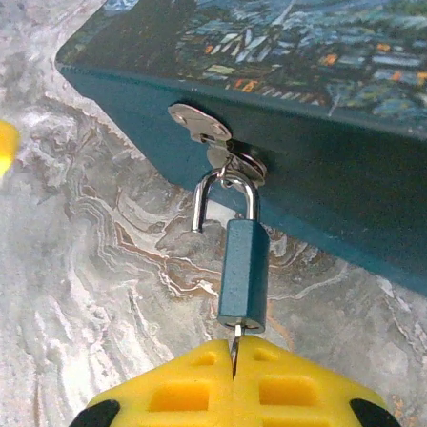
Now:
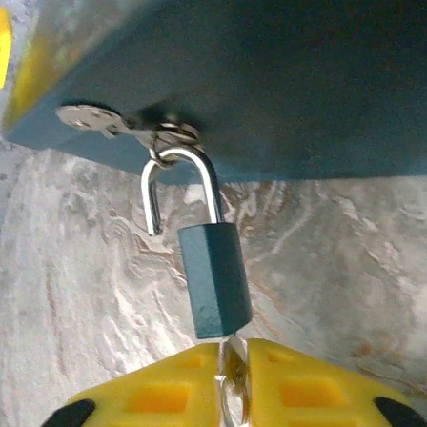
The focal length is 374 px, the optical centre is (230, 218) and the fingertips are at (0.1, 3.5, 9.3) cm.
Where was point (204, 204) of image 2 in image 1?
[222, 226]
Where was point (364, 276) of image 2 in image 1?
[390, 346]
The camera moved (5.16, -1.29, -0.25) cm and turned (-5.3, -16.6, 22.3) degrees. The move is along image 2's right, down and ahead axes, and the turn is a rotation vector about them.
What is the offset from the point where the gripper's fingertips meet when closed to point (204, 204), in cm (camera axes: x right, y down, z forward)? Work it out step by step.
In image 1: (222, 226)
Lens distortion: small
Without the rotation = (222, 226) rotated by (5.3, 16.6, -22.3) degrees = (327, 173)
Parallax in x = 327 - 204 = 123 px
Pixels from centre = 327 - 230 = 97 px
Depth = (focal length · move right - pixels from centre · move ahead) / parallax = (374 · 5.16 - 97 · (-0.25)) / 123 = (1929.84 - (-24.25)) / 123 = 1954.09 / 123 = 15.9 cm
Right of the camera = (x - centre x) · depth / focal length = (204 - 230) · 15.9 / 374 = -1.1 cm
Down from the camera = (y - centre y) · depth / focal length = (204 - 218) · 15.9 / 374 = -0.6 cm
Offset = (right, down, depth) - fingertips = (-1.1, -0.6, 15.9) - (0.1, 3.5, 9.3) = (-1.2, -4.1, 6.6) cm
Between the fingers? no
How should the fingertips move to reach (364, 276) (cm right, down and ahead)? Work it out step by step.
In image 1: (390, 346)
Lens distortion: small
Without the rotation = (390, 346) rotated by (5.3, 16.6, -22.3) degrees = (574, 226)
Parallax in x = 574 - 364 = 210 px
Pixels from centre = 574 - 230 = 344 px
Depth = (focal length · move right - pixels from centre · move ahead) / parallax = (374 · 5.16 - 344 · (-0.25)) / 210 = (1929.84 - (-86)) / 210 = 2015.84 / 210 = 9.6 cm
Right of the camera = (x - centre x) · depth / focal length = (364 - 230) · 9.6 / 374 = 3.4 cm
Down from the camera = (y - centre y) · depth / focal length = (276 - 218) · 9.6 / 374 = 1.5 cm
Offset = (right, down, depth) - fingertips = (3.4, 1.5, 9.6) - (0.1, 3.5, 9.3) = (3.3, -2.0, 0.3) cm
Between the fingers? maybe
